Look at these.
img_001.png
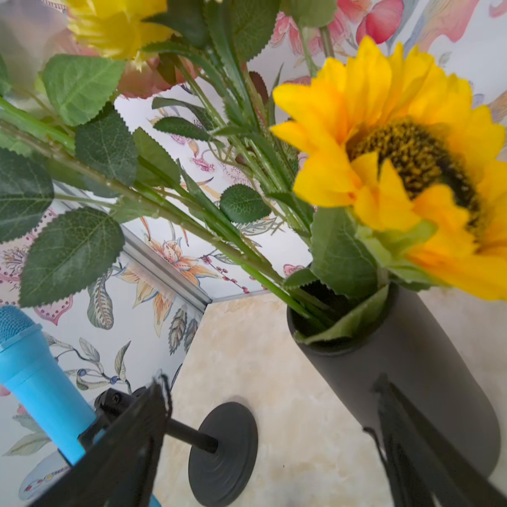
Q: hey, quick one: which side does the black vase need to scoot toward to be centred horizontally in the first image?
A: left
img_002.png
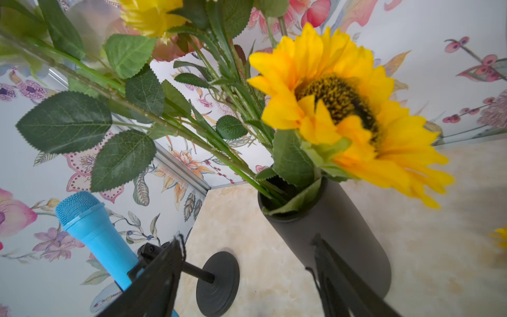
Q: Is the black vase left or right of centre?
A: right
